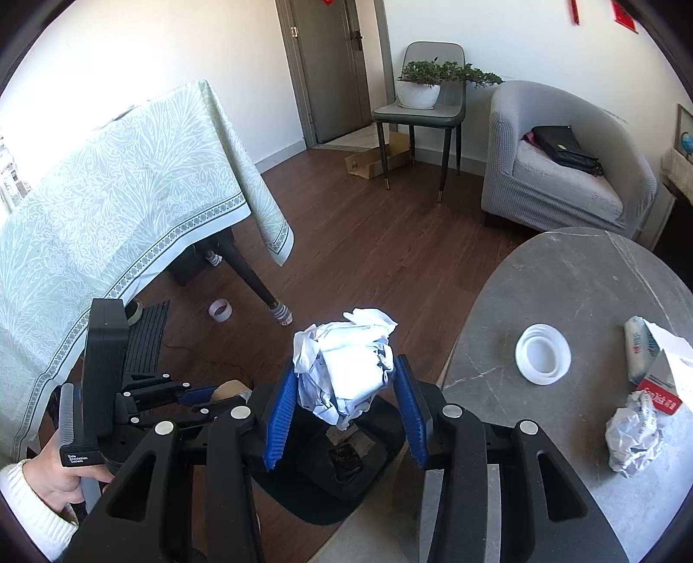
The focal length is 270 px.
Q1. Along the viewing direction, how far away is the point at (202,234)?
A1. approximately 43.5 centimeters

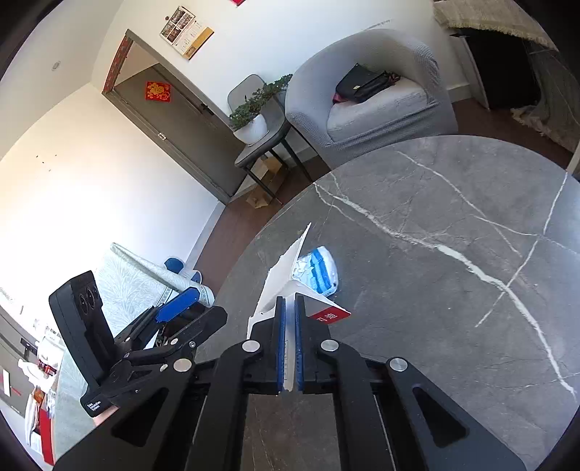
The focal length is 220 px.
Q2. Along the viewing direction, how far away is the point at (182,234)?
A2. approximately 202.0 centimeters

